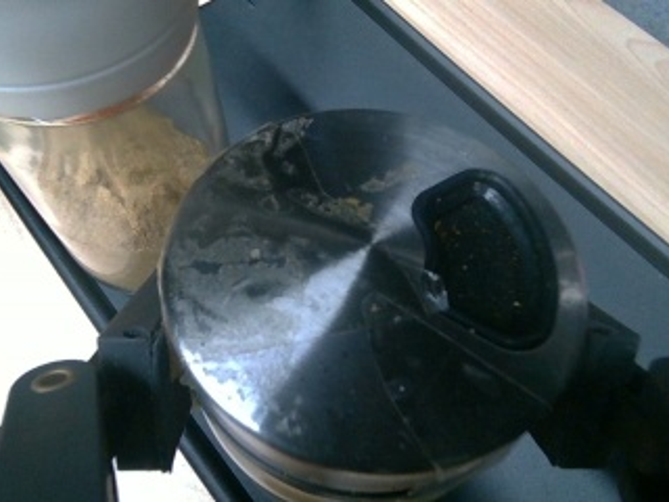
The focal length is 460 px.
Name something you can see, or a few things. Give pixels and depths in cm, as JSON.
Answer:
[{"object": "round metal lid", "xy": [358, 304], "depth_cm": 6.7}]

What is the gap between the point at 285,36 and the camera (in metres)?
0.26

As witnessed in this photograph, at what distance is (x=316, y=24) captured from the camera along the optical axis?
0.26 metres

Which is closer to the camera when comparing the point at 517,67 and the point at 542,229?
the point at 542,229

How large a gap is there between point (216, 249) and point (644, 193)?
0.24 metres

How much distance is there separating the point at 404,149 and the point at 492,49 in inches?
8.92

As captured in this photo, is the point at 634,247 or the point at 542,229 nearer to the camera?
the point at 542,229

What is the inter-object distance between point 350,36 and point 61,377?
247mm

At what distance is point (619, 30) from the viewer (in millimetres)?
288

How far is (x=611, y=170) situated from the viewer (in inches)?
9.50

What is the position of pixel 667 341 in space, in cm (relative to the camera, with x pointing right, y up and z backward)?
(14.0, -3.9, -20.3)

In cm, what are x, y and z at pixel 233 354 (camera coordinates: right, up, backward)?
(-1.4, -1.4, -6.2)

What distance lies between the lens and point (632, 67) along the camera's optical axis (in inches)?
10.86

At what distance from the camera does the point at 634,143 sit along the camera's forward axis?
9.88 inches

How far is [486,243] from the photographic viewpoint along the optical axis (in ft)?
0.24

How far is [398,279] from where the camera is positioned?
0.229 feet

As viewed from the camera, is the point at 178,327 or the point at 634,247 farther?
the point at 634,247

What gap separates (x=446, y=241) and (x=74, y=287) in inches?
6.44
